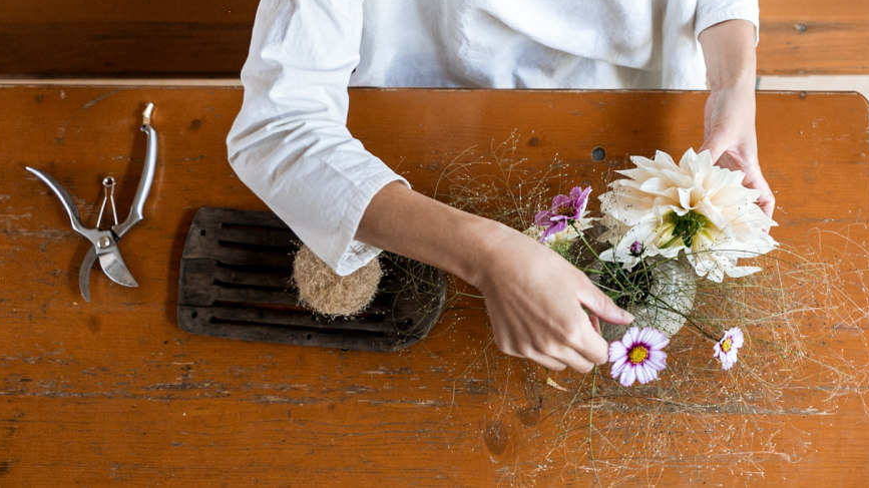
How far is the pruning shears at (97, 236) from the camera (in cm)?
96.3
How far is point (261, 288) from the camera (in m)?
0.929
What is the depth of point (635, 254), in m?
0.705
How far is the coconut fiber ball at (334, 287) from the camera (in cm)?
88.7
